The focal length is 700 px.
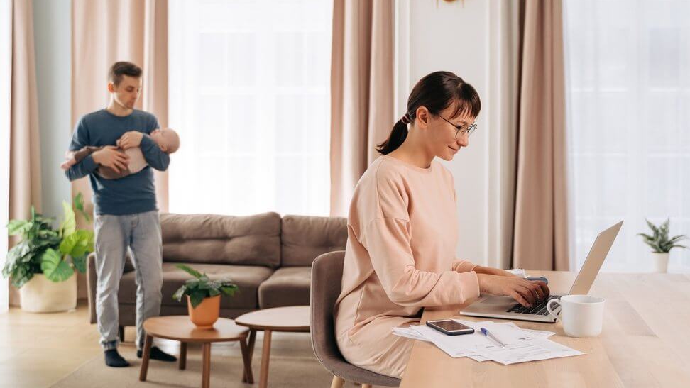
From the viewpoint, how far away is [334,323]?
192 cm

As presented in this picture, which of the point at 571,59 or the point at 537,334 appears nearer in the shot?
the point at 537,334

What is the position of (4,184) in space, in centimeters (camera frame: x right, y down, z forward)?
(-233, -7, 482)

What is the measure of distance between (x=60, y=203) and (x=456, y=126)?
414 centimetres

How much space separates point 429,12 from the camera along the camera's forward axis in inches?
178

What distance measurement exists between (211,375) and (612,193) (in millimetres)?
2757

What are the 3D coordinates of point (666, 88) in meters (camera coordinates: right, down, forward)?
(2.02, -0.66, 4.42)

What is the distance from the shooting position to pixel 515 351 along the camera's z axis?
4.23ft

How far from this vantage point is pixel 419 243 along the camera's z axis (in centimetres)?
178

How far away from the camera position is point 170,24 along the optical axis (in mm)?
4946

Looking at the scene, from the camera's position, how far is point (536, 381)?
1.13 m

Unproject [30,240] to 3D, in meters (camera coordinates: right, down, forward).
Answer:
(-2.09, 0.31, 4.69)

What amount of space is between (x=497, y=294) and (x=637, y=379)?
0.53 meters

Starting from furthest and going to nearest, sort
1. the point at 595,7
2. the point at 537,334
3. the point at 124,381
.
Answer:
the point at 595,7 > the point at 124,381 > the point at 537,334

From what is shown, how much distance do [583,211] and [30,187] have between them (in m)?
3.80

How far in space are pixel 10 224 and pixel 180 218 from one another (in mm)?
1180

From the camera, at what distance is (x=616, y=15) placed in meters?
4.44

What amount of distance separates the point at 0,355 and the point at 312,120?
2415mm

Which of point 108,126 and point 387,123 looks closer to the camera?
point 108,126

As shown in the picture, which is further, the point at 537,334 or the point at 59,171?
the point at 59,171

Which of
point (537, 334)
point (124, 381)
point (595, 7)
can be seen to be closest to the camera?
point (537, 334)

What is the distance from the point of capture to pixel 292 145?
493 cm

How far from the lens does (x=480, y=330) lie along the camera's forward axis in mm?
1419
